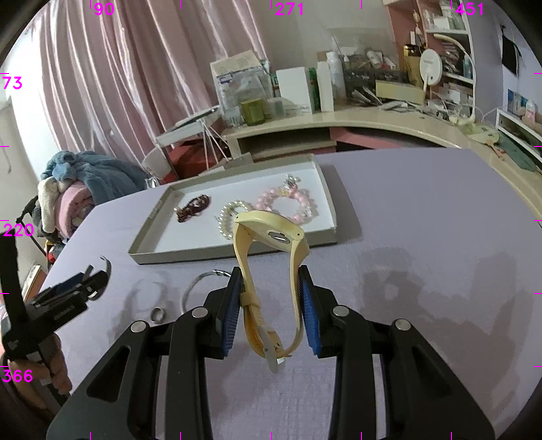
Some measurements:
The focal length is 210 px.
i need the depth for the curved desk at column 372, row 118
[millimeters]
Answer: Approx. 575 millimeters.
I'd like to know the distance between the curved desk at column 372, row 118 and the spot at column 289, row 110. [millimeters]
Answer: Approx. 308 millimeters.
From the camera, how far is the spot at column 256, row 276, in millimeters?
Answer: Approx. 224 millimeters.
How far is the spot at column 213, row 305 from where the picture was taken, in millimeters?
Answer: Approx. 82 millimeters.
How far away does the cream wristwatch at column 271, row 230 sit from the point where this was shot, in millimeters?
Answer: Approx. 122 millimeters.
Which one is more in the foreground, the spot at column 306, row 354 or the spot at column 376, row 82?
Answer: The spot at column 306, row 354.
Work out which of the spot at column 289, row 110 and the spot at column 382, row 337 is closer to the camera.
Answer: The spot at column 382, row 337.
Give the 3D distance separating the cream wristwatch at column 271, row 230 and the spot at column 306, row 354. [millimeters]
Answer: Approx. 115 millimeters.
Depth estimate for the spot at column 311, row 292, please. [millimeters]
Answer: Approx. 86 millimeters.
